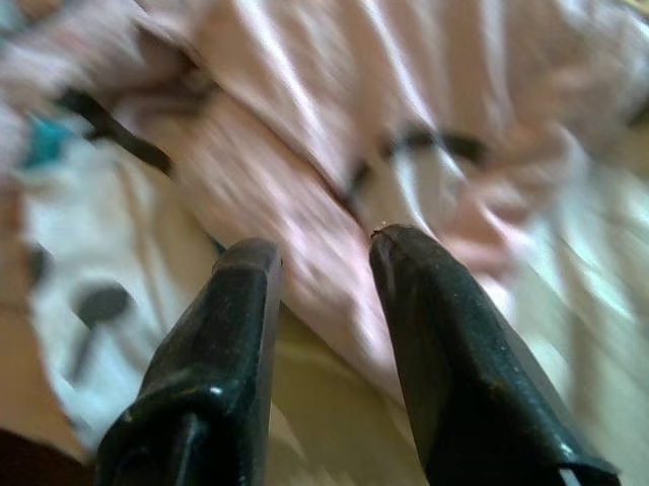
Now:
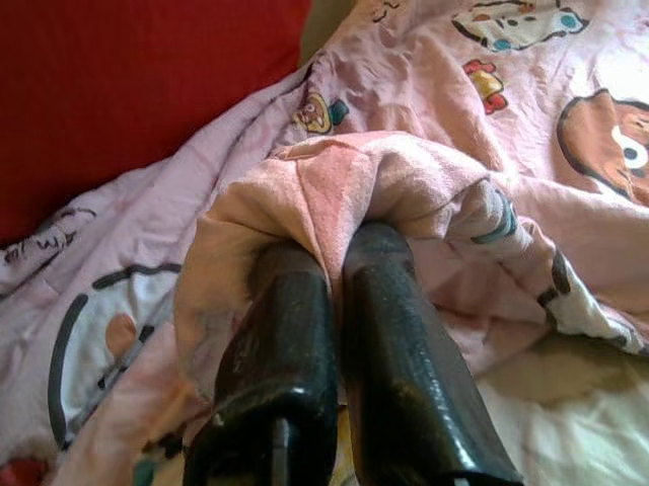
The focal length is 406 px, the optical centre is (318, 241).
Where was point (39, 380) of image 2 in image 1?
out of view
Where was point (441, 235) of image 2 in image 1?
moved
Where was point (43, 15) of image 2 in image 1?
out of view
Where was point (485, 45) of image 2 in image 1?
out of view
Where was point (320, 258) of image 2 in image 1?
moved
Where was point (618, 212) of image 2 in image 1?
out of view
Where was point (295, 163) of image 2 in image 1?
moved
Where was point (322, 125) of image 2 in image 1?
out of view
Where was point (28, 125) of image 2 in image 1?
out of view
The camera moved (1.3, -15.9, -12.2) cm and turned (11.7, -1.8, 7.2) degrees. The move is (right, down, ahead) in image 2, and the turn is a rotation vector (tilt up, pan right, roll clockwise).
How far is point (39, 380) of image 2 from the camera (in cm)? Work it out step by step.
Match in image 1: out of view, so can't triangulate
Depth by eye ≈ 31.7 cm
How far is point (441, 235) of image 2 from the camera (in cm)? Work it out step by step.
Match in image 1: it moved, so can't triangulate
Depth by eye ≈ 9.8 cm
